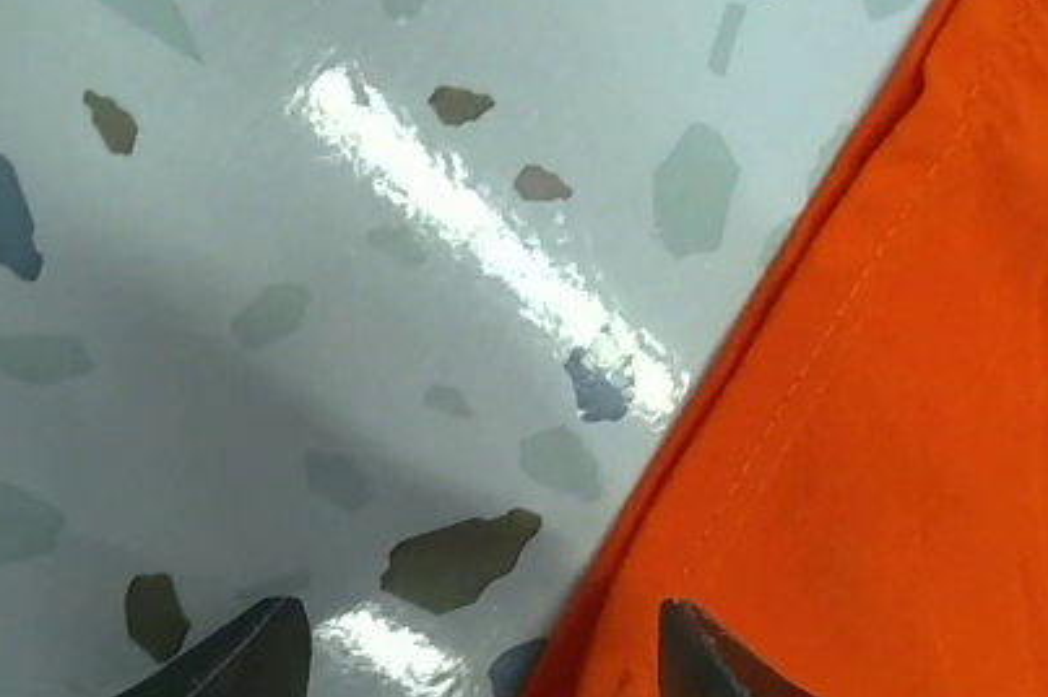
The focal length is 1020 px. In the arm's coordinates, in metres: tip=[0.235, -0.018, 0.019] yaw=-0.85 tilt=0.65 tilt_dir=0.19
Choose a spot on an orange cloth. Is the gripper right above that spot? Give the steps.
Orange cloth: at (1005, 466)
Spot straight below the gripper: (450, 587)
Error right in the picture ≈ 0.112 m
Error up in the picture ≈ 0.008 m
Picture right, in the arm's axes = (cos(yaw), sin(yaw)) = (cos(-0.85), sin(-0.85)) = (0.660, -0.751)
Picture up, in the arm's axes = (-sin(yaw), cos(yaw)) = (0.751, 0.660)
Move = error right × picture right + error up × picture up = 0.112 × (0.660, -0.751) + 0.008 × (0.751, 0.660) = (0.080, -0.079) m
Target = tip + move = (0.235, -0.018) + (0.080, -0.079) = (0.315, -0.097) m
Length of the move = √(0.080² + (-0.079)²) = 0.112 m
Lined up (within 0.02 m)? 0.112 ≥ 0.02, so no
